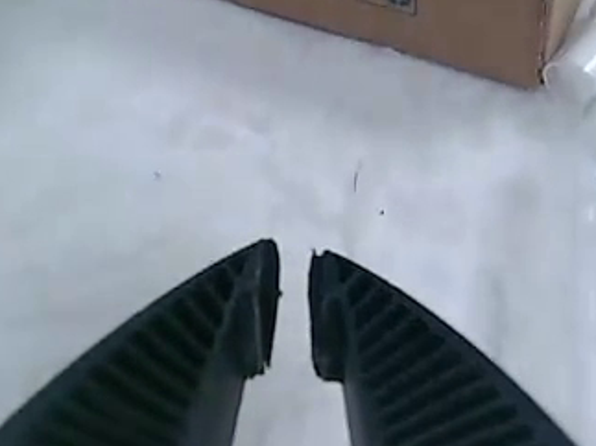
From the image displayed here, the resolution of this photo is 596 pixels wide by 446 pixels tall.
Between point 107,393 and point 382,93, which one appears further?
point 382,93

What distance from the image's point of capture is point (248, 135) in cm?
25.3

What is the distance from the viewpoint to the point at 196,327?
0.119m

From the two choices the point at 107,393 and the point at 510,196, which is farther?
the point at 510,196

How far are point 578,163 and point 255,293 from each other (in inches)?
5.23

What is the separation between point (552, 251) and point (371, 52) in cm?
8.6

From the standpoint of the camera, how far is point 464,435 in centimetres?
9.6

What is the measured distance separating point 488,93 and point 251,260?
5.34 inches

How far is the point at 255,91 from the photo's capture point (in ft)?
0.858

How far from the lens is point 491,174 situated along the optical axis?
0.764ft

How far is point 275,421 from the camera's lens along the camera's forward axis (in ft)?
0.695

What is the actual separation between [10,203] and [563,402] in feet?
0.543

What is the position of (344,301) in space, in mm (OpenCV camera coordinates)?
(7, 12, 126)

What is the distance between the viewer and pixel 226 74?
0.880 ft

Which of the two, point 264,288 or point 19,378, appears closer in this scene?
point 264,288

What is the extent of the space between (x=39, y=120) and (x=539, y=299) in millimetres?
165

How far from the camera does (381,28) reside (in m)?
0.250

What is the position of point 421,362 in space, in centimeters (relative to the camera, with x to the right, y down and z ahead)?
(1.6, 1.8, 11.1)

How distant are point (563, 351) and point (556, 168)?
53mm

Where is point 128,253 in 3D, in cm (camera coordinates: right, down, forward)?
(-4.8, 0.8, 23.8)

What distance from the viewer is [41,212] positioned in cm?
25.0
